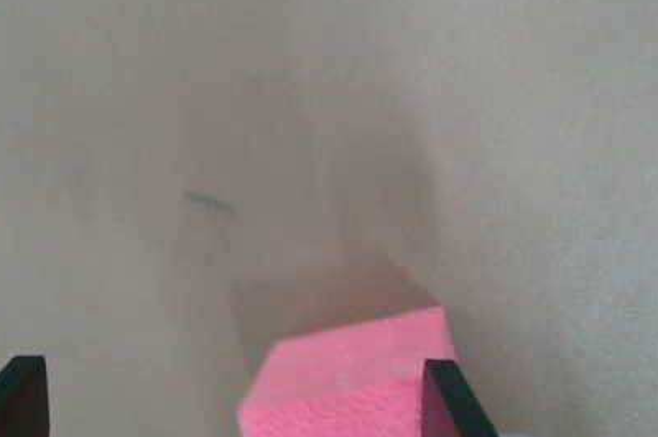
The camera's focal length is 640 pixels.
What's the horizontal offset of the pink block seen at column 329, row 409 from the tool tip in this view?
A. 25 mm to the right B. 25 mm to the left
A
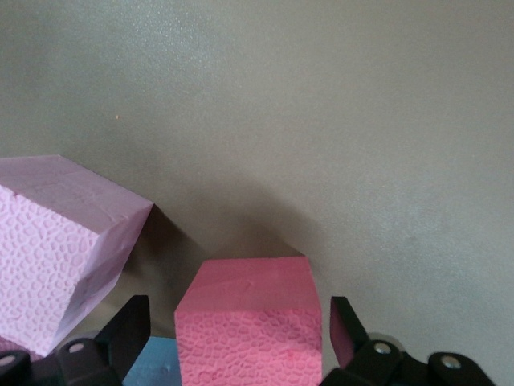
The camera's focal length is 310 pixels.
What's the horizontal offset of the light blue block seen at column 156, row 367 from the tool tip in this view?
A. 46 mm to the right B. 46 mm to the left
B
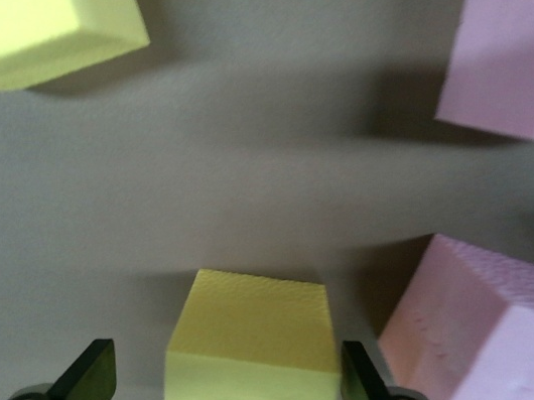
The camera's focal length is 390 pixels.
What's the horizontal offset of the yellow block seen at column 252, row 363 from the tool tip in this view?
10 mm to the right.
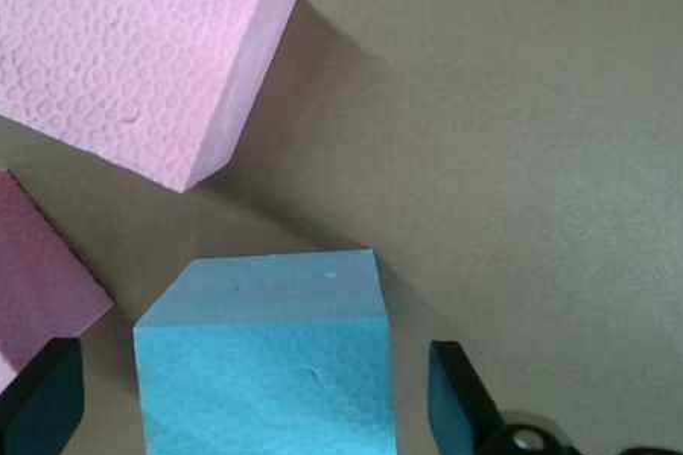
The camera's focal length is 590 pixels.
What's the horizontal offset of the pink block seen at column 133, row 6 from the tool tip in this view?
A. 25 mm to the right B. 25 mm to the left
B
